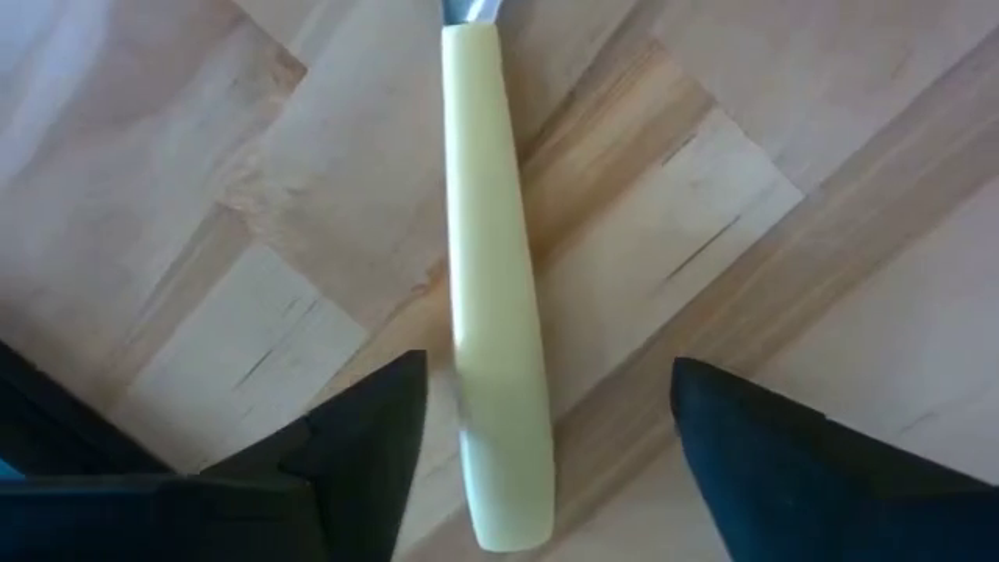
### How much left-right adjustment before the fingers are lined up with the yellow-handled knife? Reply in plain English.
Taken left-right from the claw, the yellow-handled knife is located 1.2 cm to the left.

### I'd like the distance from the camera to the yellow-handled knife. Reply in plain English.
The distance from the camera to the yellow-handled knife is 9.6 cm.

